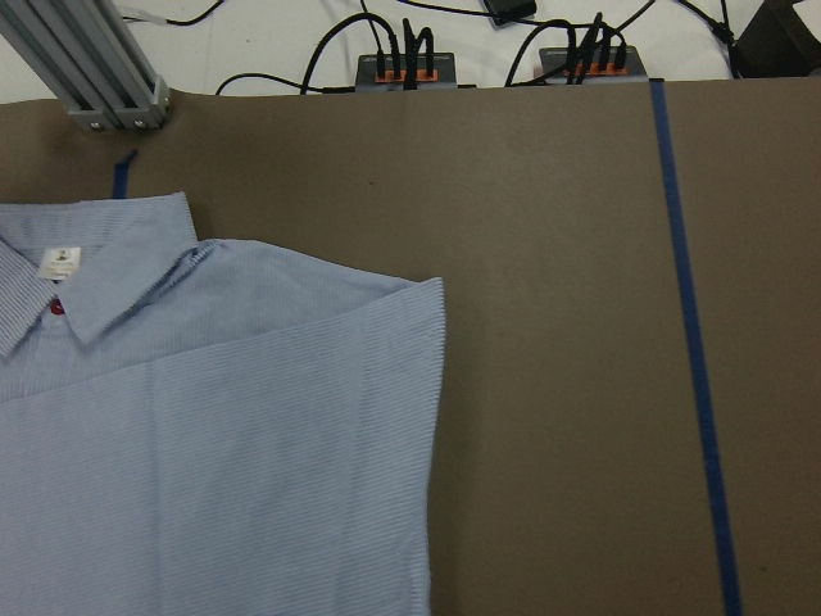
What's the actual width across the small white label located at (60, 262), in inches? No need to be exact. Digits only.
1

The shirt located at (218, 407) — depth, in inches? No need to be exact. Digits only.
15

